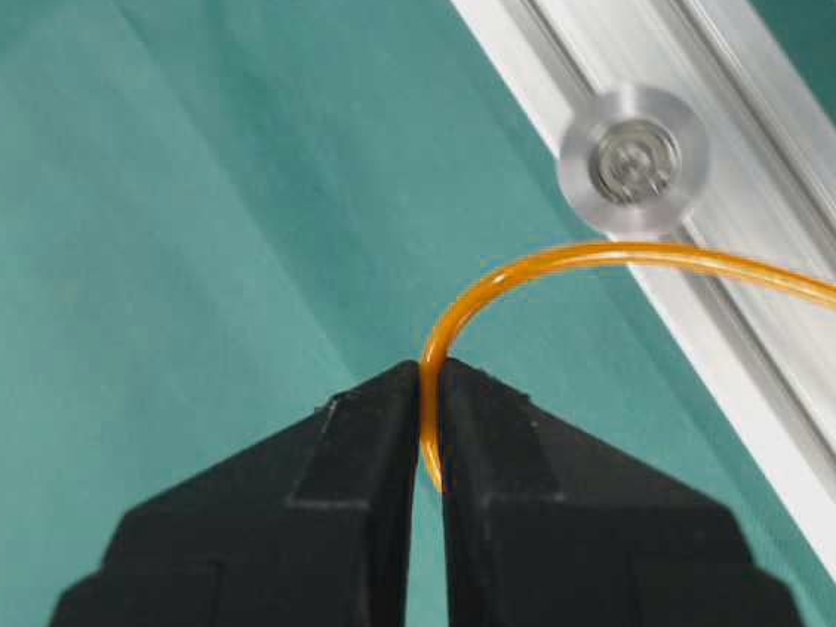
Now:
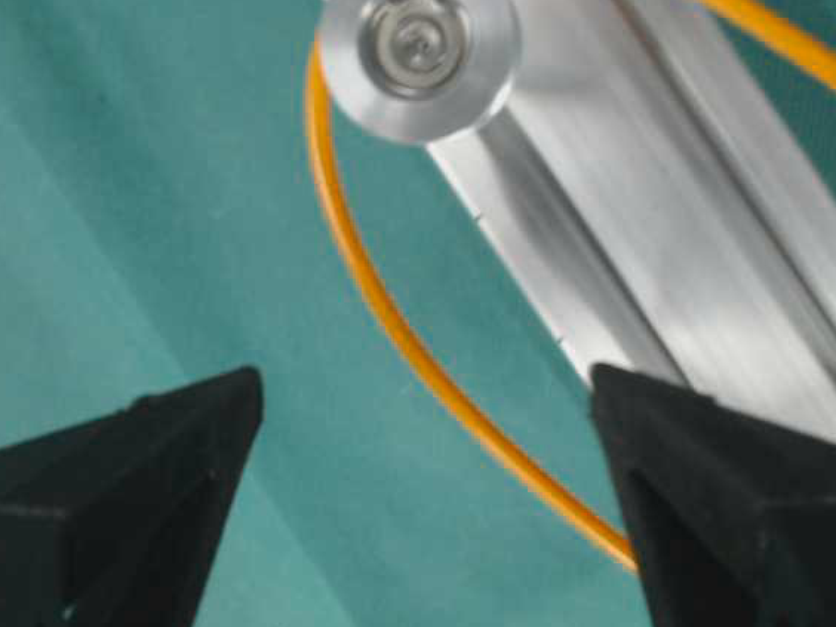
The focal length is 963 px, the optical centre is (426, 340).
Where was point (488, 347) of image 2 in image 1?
[640, 399]
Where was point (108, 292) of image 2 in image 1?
[314, 347]
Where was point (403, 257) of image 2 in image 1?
[570, 322]
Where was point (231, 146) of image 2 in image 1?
[427, 228]
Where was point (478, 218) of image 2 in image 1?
[647, 293]
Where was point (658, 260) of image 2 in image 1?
[798, 330]
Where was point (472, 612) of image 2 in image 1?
out of view
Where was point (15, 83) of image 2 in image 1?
[245, 174]
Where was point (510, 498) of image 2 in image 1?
hidden
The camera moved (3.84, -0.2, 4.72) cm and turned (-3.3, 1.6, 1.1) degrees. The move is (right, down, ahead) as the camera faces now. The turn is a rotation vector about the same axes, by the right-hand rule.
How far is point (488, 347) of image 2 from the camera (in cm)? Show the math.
Same point in image 1: (640, 399)
Lens distortion: small
With the camera's turn undone = (640, 399) rotated by (3.3, -1.6, -1.1) degrees = (612, 339)
Parallax in x = 612 - 488 = 124 px
Pixels from centre = 612 - 426 = 186 px
Depth = (focal length * move right - pixels from centre * move ahead) / parallax = (963 * 3.84 - 186 * 4.72) / 124 = (3697.92 - 877.92) / 124 = 2820 / 124 = 22.7 cm
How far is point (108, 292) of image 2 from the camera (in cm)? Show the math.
Same point in image 1: (314, 347)
Lens distortion: small
With the camera's turn undone = (314, 347) rotated by (3.3, -1.6, -1.1) degrees = (286, 294)
Parallax in x = 286 - 108 = 178 px
Pixels from centre = 286 - 426 = -140 px
Depth = (focal length * move right - pixels from centre * move ahead) / parallax = (963 * 3.84 - (-140) * 4.72) / 178 = (3697.92 - (-660.8)) / 178 = 4358.72 / 178 = 24.5 cm
